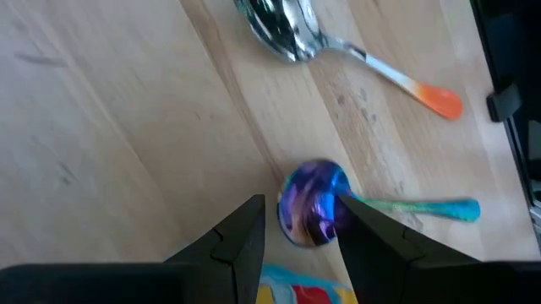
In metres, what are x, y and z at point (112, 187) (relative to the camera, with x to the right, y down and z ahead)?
(-0.058, 0.012, 0.099)

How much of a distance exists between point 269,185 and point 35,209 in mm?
88

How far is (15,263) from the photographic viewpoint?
0.086m

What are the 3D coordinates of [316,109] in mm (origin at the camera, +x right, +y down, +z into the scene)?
(24, -25, 148)

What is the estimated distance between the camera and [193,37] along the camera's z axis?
113mm

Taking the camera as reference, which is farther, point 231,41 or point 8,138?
point 231,41

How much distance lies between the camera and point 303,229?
0.117 m

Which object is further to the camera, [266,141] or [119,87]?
[266,141]

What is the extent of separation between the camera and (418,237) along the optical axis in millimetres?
68

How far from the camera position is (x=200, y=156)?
0.116 m

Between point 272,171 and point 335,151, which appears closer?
point 272,171

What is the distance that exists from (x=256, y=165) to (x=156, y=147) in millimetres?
45

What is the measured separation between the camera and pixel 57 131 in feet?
0.297

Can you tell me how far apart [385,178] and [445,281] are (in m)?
0.141

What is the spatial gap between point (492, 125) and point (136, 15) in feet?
1.016

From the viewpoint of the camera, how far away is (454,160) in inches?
8.95

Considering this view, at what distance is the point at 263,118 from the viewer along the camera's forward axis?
0.131 metres
